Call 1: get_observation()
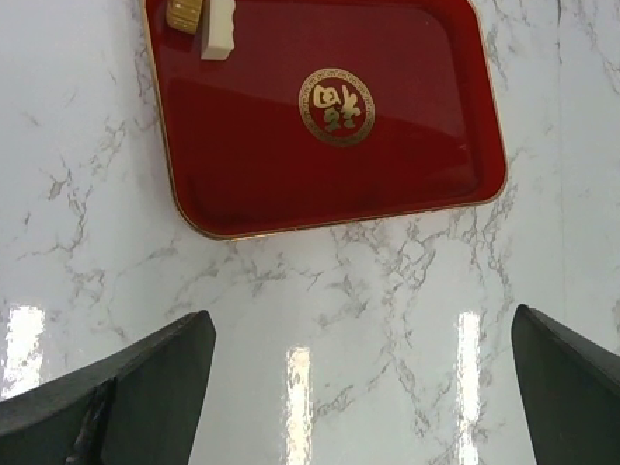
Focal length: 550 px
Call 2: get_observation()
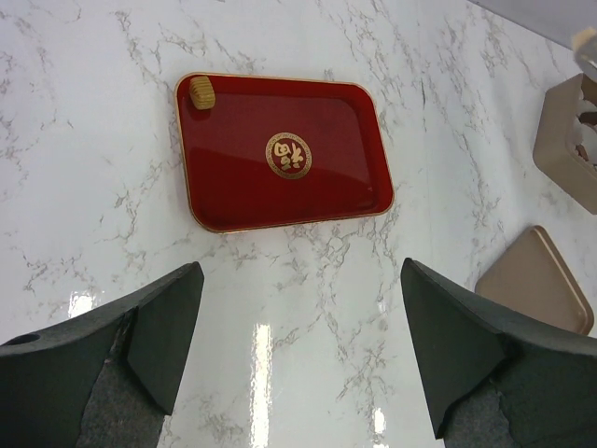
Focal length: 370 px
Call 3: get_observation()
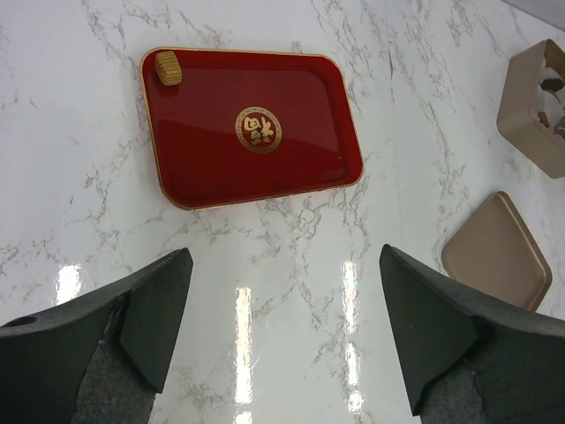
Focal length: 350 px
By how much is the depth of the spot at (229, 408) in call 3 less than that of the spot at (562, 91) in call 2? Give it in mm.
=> 289
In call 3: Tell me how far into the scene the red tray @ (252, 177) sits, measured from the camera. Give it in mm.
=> 381
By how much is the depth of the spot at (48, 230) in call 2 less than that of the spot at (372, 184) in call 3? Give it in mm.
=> 146
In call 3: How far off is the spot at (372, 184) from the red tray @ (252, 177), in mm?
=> 166
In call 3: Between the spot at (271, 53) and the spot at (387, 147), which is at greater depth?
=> spot at (387, 147)
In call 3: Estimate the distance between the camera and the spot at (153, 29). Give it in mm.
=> 361
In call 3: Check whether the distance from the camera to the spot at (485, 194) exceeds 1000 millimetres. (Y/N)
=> N.
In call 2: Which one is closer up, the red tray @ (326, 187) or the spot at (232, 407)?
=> spot at (232, 407)
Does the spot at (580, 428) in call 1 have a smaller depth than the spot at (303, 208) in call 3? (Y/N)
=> Y.
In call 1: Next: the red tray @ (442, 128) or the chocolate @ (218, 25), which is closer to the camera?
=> chocolate
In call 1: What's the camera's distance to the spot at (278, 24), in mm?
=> 374
